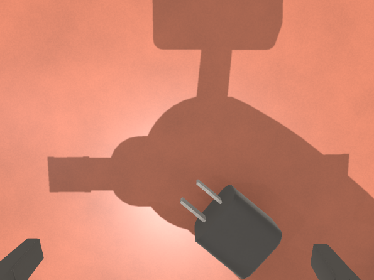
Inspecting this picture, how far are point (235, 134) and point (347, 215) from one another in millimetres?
78

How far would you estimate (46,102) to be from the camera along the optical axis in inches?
5.73

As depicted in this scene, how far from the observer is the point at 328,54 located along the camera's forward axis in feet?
0.458

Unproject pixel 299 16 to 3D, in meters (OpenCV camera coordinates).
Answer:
(0.059, -0.065, 0.138)

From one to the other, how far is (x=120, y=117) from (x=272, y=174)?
91mm

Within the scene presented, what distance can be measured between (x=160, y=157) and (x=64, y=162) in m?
0.055

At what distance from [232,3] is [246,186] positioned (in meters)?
0.100

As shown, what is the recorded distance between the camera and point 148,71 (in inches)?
5.62

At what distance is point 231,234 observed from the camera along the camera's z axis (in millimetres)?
121

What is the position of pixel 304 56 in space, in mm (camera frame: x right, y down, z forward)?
(62, -45, 140)

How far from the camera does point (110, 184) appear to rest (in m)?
0.149

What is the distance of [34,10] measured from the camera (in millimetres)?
141

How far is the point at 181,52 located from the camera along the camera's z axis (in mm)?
141

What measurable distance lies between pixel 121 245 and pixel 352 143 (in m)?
0.143

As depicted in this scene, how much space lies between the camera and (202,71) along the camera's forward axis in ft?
0.466

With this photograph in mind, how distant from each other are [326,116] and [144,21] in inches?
4.40

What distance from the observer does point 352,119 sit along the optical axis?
0.143 metres

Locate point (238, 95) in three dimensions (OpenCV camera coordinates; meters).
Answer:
(0.028, -0.024, 0.143)
